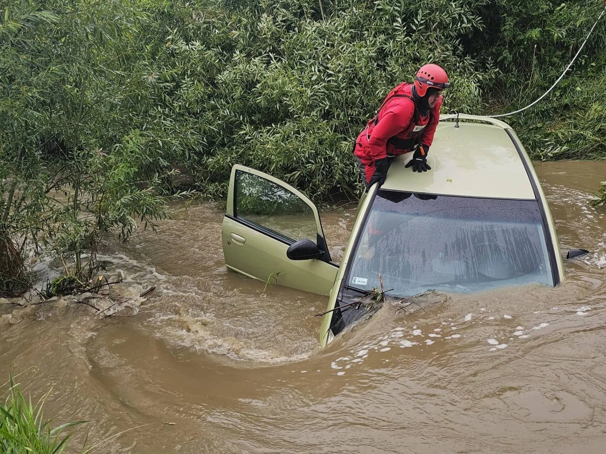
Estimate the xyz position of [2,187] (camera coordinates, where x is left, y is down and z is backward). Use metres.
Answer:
(2.60, -0.34, -4.54)

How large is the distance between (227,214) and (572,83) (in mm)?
6993

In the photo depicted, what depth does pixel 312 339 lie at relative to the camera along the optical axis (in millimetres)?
3822

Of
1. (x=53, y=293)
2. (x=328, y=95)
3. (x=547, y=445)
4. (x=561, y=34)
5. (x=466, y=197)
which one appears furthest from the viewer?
(x=561, y=34)

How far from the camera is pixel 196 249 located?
6.34 metres

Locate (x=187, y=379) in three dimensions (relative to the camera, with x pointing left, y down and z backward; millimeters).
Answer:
(694, 916, -3146)

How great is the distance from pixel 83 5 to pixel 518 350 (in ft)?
13.5

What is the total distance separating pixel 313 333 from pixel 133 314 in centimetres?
178

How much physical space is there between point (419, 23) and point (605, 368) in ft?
20.9

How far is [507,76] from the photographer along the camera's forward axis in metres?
9.18

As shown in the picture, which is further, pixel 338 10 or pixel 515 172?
pixel 338 10

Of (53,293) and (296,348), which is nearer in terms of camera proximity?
(296,348)

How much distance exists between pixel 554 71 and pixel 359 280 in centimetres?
753

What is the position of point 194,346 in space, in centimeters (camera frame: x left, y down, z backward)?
(82, 90, -396)

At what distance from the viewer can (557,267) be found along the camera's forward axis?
3232mm

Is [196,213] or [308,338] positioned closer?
[308,338]

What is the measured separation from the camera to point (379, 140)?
4.43 m

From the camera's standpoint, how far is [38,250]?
19.4 feet

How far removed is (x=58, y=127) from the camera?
15.8 feet

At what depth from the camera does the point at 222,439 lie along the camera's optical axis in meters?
2.32

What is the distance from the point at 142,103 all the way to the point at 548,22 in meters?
7.16

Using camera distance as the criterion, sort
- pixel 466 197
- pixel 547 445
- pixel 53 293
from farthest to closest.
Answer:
pixel 53 293 > pixel 466 197 > pixel 547 445

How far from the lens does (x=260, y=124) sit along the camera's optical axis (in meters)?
7.69
